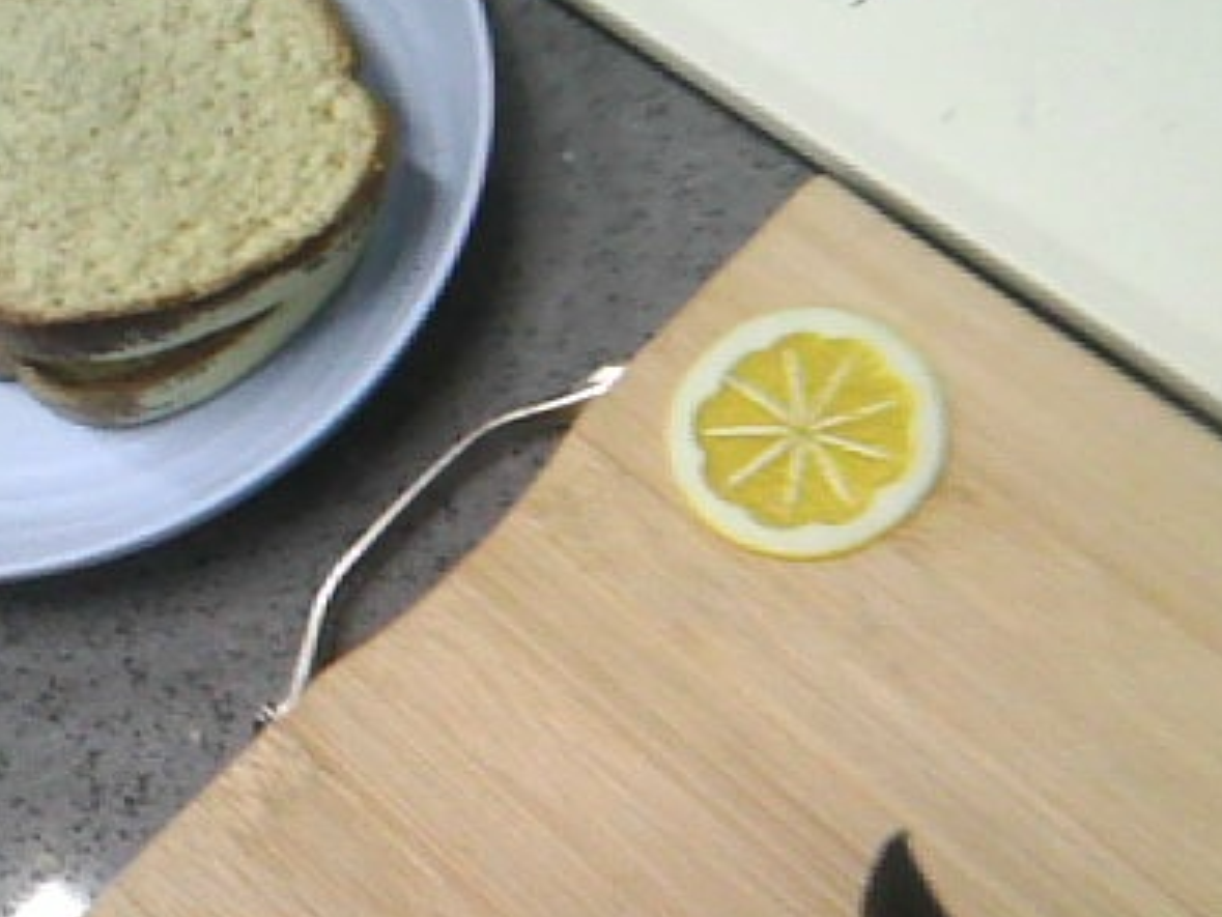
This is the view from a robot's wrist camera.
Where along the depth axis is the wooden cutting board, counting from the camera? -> 29.7 cm from the camera.
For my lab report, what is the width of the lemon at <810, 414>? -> It measures about 5.9 cm.
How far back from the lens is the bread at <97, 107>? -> Its depth is about 32.7 cm.
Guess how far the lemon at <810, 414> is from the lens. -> That's 32.5 cm.
